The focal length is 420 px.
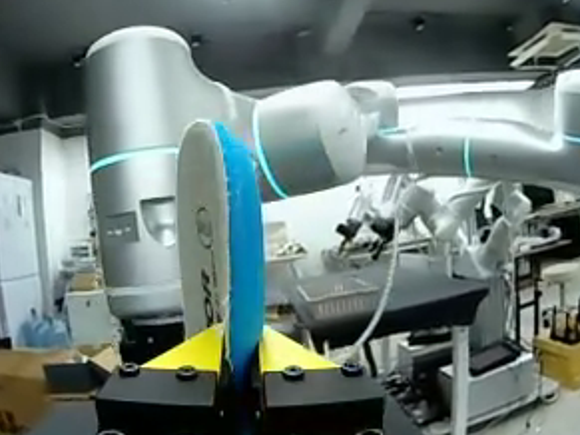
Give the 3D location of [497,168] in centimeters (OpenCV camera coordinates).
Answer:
(34.4, -7.2, 63.5)

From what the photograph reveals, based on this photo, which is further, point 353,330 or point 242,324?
point 353,330

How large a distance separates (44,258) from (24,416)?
10.582 ft

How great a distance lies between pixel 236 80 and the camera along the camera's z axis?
455.3cm

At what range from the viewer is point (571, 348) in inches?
69.18

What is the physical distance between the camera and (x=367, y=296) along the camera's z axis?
1.46 meters

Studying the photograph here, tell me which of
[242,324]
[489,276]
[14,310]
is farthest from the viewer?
[14,310]

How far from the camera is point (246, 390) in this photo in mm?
101

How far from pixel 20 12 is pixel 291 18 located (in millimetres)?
2820

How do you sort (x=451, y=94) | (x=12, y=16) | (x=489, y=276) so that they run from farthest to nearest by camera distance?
(x=451, y=94) → (x=12, y=16) → (x=489, y=276)

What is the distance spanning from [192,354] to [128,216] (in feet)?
0.69

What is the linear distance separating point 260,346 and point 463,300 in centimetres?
154.8

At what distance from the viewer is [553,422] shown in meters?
1.52

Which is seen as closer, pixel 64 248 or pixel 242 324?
pixel 242 324

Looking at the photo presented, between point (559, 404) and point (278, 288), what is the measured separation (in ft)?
11.01

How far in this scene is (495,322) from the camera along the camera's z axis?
1888 mm

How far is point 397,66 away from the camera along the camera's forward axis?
15.241ft

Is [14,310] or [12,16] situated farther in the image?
[14,310]

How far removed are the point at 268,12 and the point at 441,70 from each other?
7.243 feet

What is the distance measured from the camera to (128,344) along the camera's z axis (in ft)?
0.97

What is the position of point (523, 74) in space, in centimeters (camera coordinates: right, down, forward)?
(317.1, -179.0, 478.7)

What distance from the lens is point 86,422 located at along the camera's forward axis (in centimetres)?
68.3

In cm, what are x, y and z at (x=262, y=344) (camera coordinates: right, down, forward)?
(-0.7, 3.2, 10.4)
